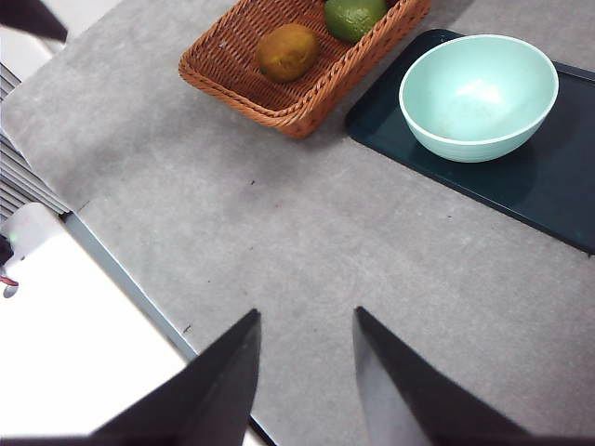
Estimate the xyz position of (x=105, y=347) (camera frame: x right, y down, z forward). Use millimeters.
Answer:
(-183, 116, 386)

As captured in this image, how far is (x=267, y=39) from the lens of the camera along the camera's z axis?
1.519 ft

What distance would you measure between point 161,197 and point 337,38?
0.266 metres

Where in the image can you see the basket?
(279, 102)

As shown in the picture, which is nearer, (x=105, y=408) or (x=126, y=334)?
(x=105, y=408)

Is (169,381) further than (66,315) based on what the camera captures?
No

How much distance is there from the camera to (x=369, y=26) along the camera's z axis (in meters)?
0.436

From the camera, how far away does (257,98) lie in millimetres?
487

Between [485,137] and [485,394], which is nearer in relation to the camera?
[485,394]

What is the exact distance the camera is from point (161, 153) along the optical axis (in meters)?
0.501

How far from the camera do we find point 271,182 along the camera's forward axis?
431mm

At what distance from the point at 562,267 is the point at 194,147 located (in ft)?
1.264

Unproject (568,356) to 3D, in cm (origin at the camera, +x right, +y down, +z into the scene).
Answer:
(17.7, 9.1, 28.3)

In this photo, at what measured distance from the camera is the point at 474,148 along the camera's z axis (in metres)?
0.321

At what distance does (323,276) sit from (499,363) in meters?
0.147

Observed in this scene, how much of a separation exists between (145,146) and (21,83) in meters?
0.337

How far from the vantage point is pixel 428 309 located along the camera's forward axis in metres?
0.323

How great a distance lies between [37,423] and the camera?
366mm
